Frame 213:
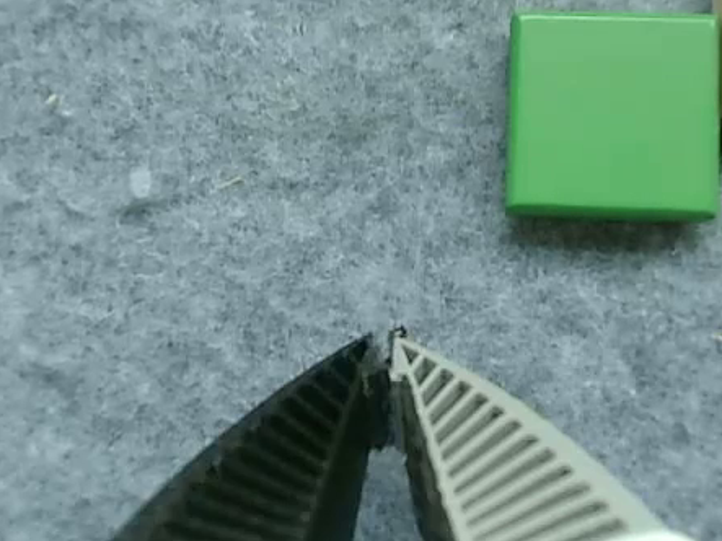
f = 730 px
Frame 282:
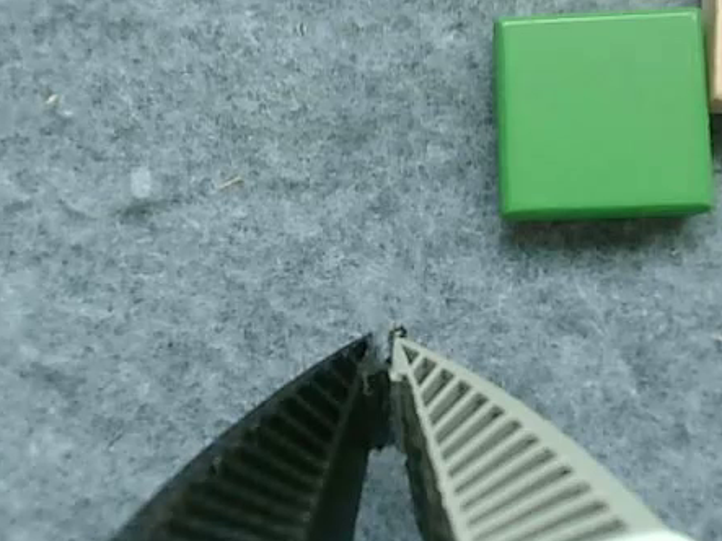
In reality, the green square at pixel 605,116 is 4 cm wide.
